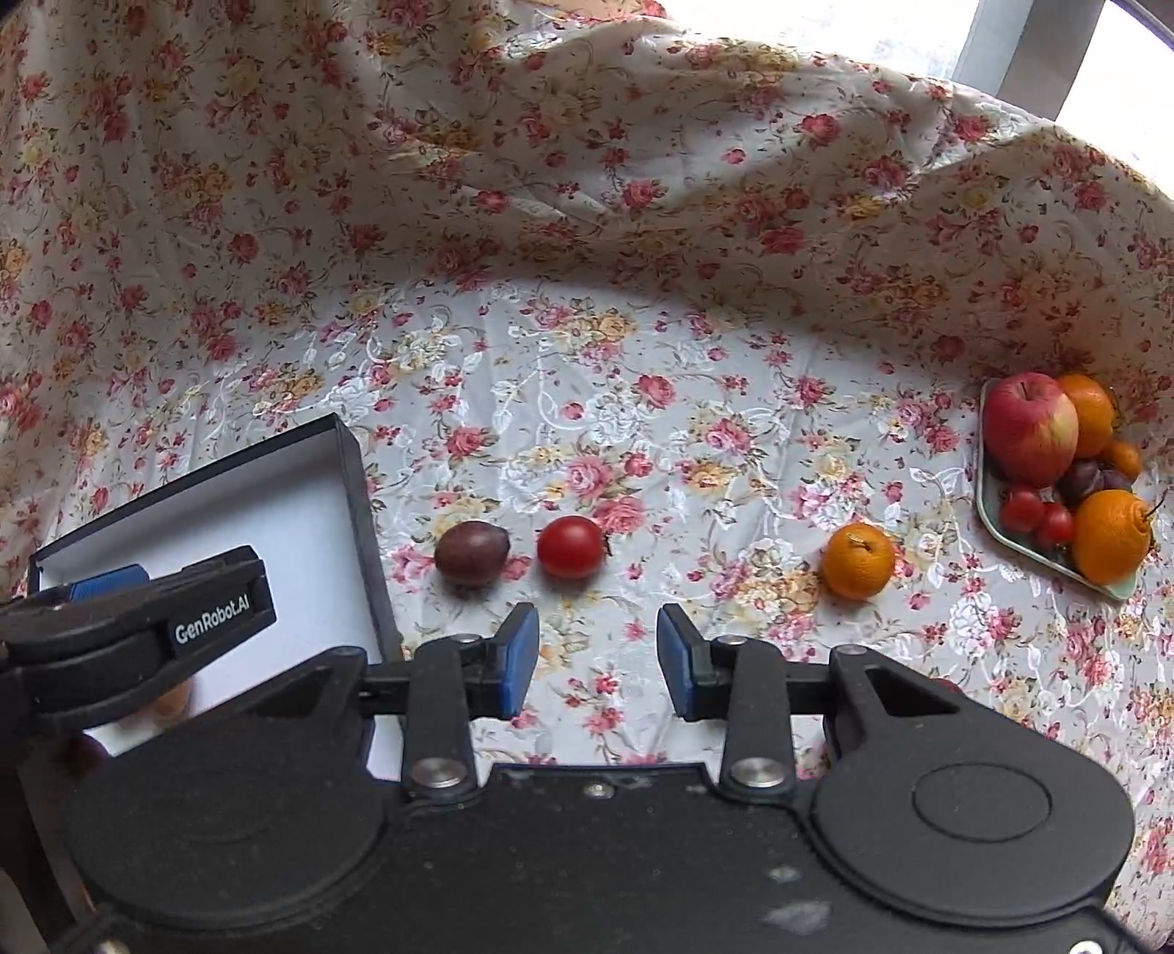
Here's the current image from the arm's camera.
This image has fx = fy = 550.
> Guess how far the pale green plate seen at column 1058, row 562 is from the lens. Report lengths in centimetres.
The depth is 28.5 centimetres.
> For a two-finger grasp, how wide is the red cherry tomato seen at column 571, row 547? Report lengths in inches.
That'd be about 1.5 inches.
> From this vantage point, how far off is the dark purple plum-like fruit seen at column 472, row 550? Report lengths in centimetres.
Approximately 27.6 centimetres.
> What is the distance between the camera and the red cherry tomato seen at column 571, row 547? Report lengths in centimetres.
27.9 centimetres or so.
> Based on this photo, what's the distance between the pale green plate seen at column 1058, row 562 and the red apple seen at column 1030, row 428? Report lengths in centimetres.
They're about 10.6 centimetres apart.
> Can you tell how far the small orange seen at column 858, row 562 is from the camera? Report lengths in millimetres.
I'd estimate 266 millimetres.
